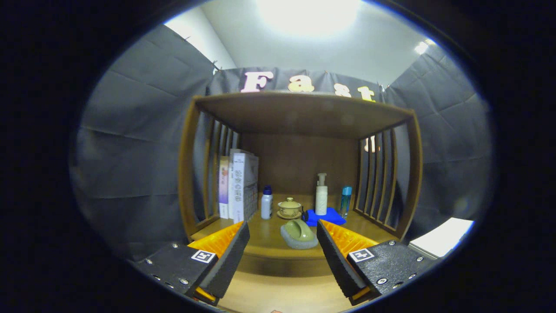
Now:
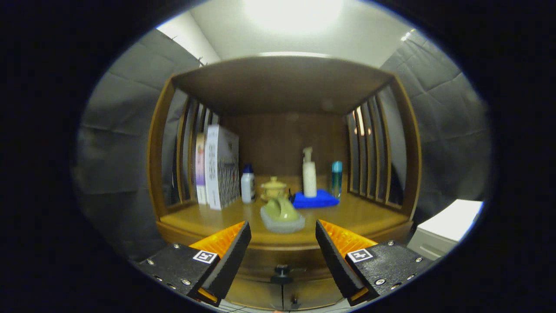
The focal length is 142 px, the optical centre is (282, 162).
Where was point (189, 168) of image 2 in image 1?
[213, 187]
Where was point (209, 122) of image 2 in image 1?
[230, 142]
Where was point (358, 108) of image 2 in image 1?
[372, 136]
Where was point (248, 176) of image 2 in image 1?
[268, 197]
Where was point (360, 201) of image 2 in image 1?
[363, 221]
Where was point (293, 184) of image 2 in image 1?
[306, 202]
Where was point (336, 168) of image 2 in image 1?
[346, 192]
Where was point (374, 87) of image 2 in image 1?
[391, 122]
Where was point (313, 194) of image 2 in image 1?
[324, 213]
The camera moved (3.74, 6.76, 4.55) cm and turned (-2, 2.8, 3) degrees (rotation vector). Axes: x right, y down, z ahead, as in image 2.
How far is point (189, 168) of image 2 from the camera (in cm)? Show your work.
Match in image 1: (213, 187)
Lens distortion: too large to triangulate
Estimated depth ≈ 33.3 cm
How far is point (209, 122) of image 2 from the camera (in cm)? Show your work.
Match in image 1: (230, 142)
Lens distortion: too large to triangulate
Estimated depth ≈ 42.5 cm
